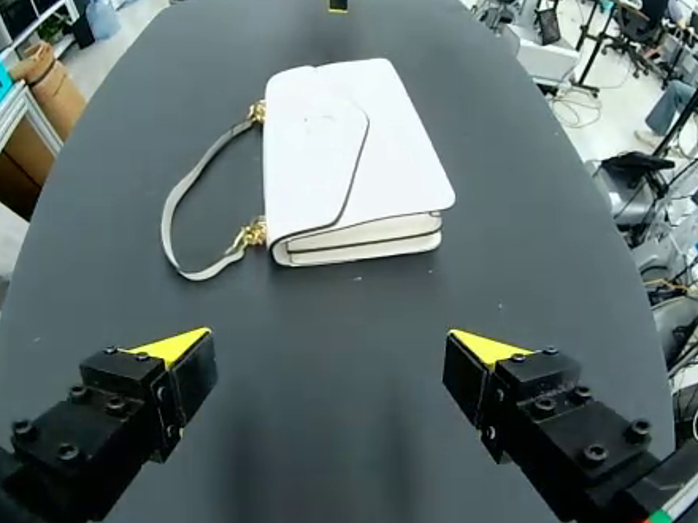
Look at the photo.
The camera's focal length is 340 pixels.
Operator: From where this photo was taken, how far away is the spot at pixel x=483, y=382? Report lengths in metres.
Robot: 0.092 metres
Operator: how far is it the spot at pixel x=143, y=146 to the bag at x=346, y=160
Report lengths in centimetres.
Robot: 25.7 centimetres
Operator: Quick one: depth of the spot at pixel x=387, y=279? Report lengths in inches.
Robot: 10.2 inches
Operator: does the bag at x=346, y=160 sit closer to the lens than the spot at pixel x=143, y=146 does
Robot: Yep
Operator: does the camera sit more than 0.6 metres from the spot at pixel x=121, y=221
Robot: Nope
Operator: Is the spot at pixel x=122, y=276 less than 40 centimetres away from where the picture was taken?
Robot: Yep
